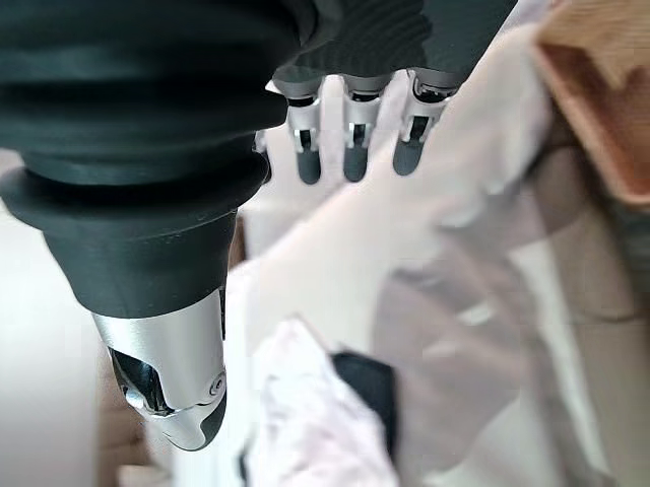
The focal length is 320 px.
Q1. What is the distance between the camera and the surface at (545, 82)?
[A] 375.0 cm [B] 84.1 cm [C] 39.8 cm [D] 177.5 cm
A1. C

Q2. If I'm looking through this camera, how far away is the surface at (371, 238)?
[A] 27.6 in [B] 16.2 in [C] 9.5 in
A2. B

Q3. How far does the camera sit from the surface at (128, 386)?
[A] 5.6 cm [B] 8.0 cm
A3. B

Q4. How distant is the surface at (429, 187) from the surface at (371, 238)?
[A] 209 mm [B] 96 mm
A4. B

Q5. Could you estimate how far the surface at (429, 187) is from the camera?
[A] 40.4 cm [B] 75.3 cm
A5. A

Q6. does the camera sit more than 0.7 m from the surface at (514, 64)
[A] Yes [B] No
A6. B

